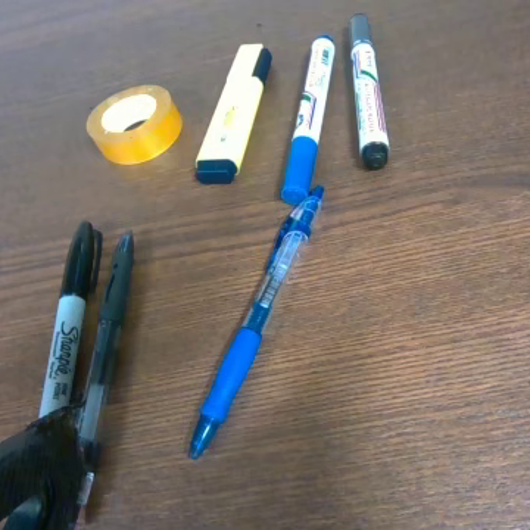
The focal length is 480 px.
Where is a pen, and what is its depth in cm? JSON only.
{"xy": [296, 227], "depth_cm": 24.0}
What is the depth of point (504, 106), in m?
0.277
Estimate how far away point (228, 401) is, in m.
0.197
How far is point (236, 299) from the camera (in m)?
0.233
